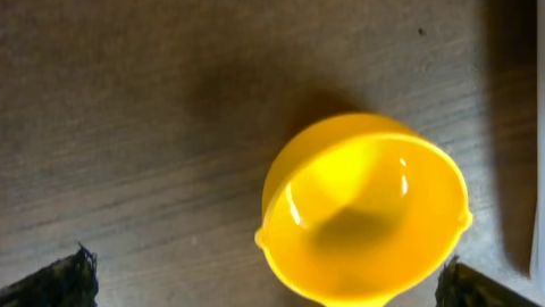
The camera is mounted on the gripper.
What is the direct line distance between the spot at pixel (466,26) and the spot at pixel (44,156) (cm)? Approximately 15.9 centimeters.
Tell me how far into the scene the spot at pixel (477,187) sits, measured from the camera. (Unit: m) It's 0.150 meters away.
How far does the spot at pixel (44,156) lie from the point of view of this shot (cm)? The spot at pixel (44,156) sits about 13.3 centimeters away.
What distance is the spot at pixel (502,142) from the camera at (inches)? Maybe 5.7 inches.
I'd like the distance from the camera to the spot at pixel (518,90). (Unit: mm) Roughly 140 millimeters.
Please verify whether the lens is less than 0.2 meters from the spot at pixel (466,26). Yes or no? Yes
